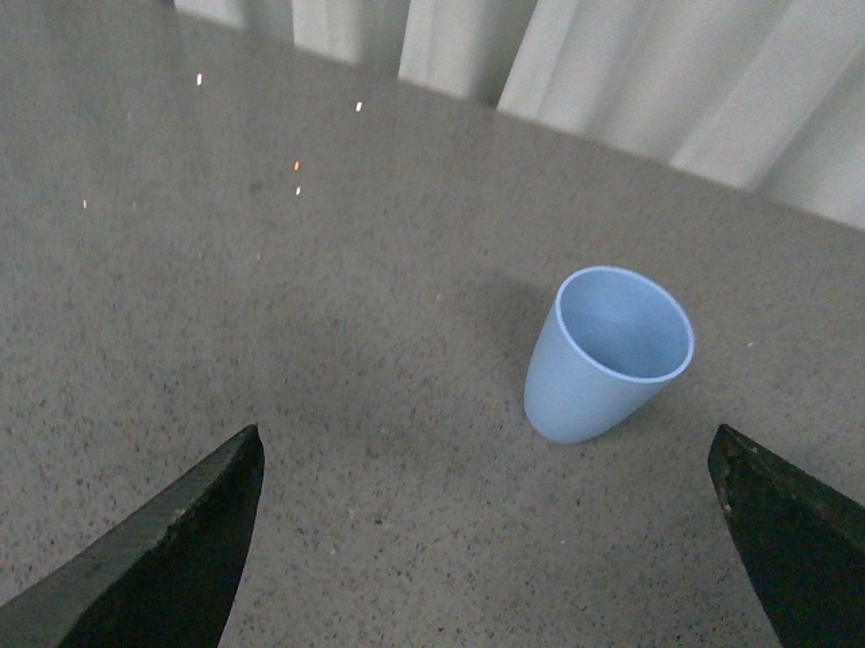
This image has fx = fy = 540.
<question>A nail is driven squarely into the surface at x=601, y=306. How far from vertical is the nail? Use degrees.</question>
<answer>79 degrees</answer>
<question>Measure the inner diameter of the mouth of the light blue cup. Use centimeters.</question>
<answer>7.4 cm</answer>
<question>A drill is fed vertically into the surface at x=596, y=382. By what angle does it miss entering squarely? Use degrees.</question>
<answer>82 degrees</answer>
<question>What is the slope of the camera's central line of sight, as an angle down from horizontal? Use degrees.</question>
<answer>50 degrees</answer>
